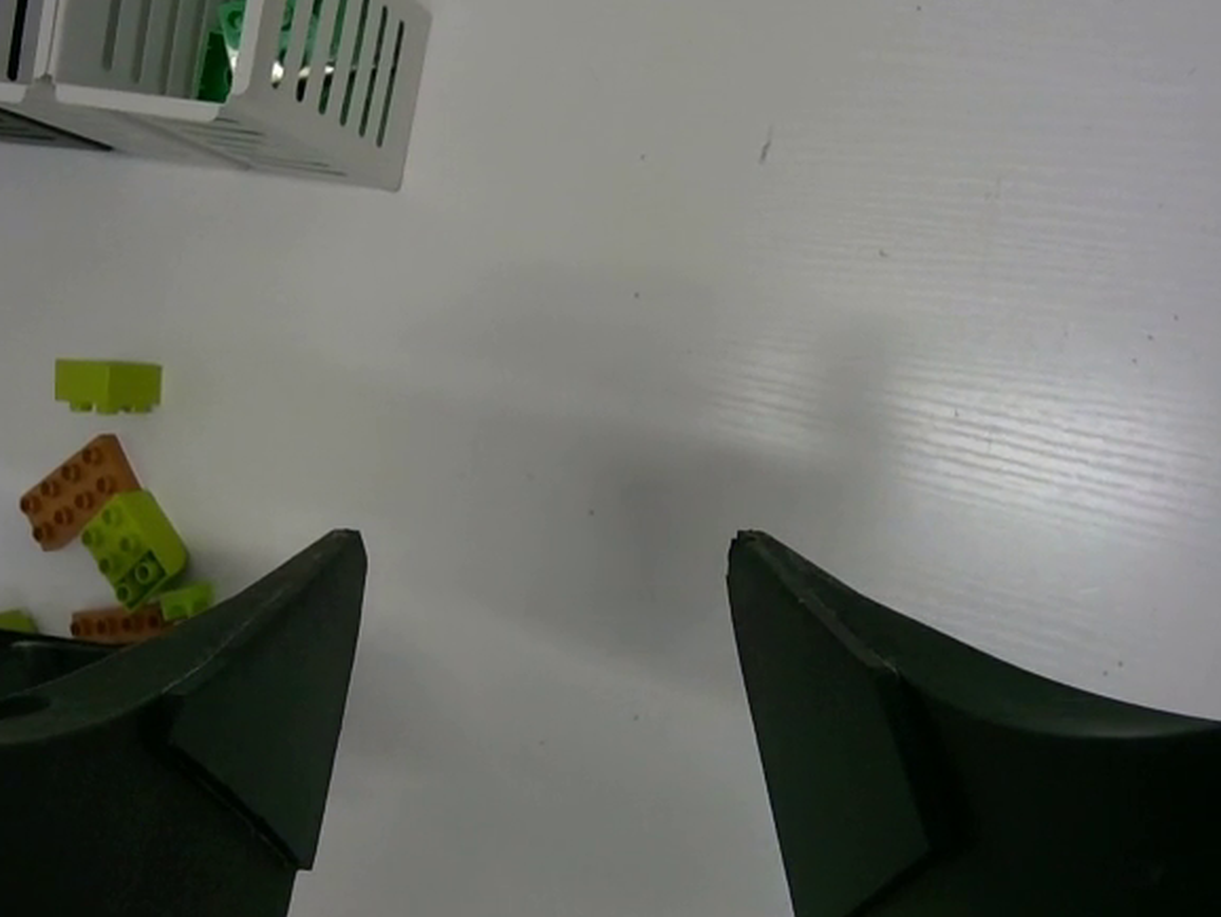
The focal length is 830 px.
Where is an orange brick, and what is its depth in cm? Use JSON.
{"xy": [68, 499], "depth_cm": 40.3}
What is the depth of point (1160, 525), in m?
0.27
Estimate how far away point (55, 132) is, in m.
0.37
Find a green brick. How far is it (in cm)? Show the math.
Location: (106, 385)
Opposite edges: (106, 413), (109, 362)
Size in pixels = sqrt((109 - 106)^2 + (413 - 362)^2) = 51 px
Physical size ≈ 2.3 cm
Depth = focal length * physical size / size in pixels = 830 * 2.3 / 51 = 37.4 cm
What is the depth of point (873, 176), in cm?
29.2
